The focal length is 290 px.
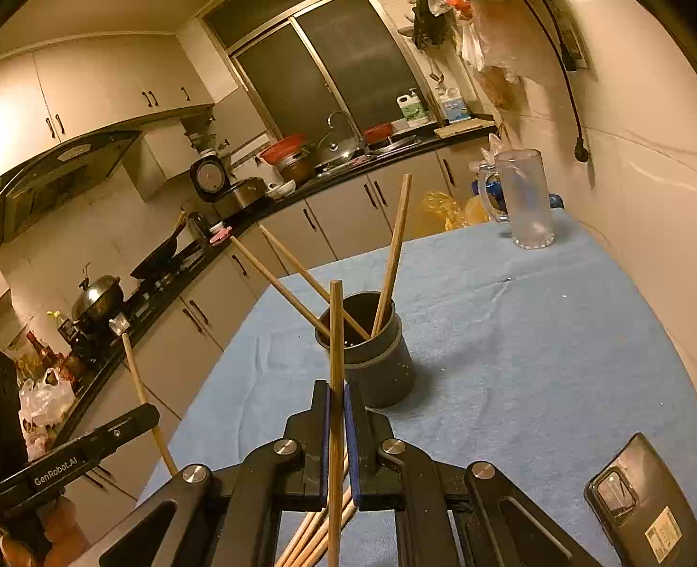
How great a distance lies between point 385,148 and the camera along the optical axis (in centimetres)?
154.9

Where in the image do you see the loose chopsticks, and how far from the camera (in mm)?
(306,531), 188 mm

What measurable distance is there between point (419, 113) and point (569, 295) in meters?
1.752

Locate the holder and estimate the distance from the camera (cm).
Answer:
(375,360), 25.2 cm

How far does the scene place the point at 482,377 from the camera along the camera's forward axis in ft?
0.882

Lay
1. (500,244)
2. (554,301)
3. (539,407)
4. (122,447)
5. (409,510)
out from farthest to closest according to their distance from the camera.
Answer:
(122,447) > (500,244) > (554,301) > (539,407) > (409,510)

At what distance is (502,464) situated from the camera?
0.603 ft

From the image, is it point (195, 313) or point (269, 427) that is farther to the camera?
point (195, 313)

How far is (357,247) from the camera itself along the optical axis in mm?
1660

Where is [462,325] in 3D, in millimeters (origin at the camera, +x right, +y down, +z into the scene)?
(144, 49, 344)

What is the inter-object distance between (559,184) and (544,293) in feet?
2.023

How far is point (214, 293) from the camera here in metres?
1.260

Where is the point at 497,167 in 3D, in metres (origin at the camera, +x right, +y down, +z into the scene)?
(0.234, -0.185, 0.390)

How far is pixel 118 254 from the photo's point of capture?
4.136 feet

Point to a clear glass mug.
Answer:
(525, 198)

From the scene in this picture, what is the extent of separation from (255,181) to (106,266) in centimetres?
101.8

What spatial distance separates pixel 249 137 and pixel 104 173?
1.082 m

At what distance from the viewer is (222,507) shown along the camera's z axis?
53mm

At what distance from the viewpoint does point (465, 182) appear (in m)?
1.304

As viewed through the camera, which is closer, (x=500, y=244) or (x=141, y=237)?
(x=500, y=244)
